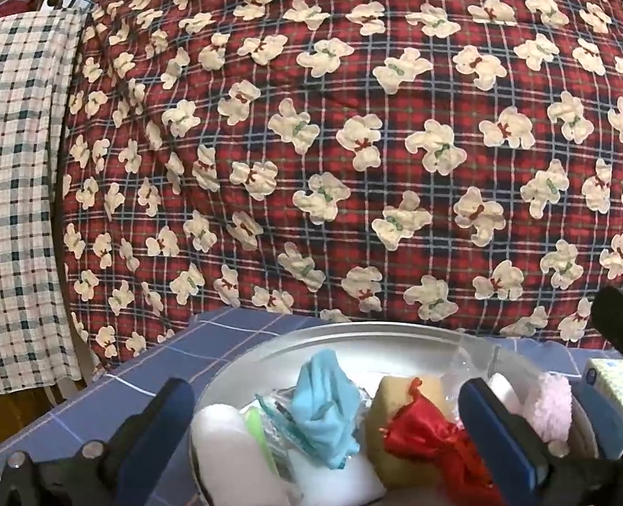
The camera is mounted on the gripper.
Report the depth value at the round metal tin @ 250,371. In camera coordinates, the round metal tin @ 250,371 has a depth of 24.4 centimeters.
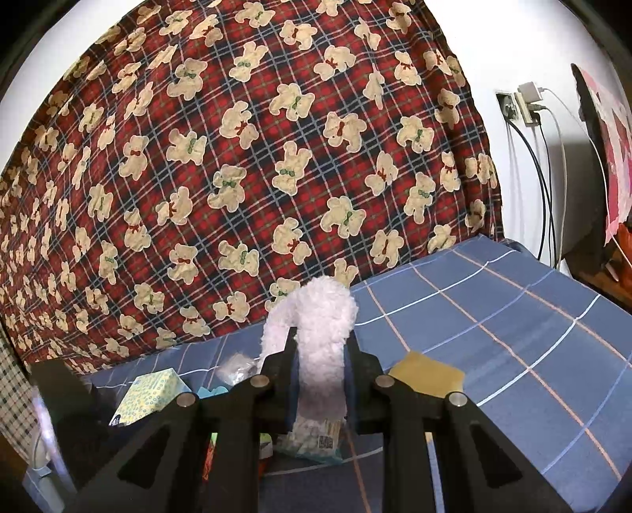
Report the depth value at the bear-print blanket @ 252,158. In camera coordinates, the bear-print blanket @ 252,158 has a depth of 33.7 centimeters.
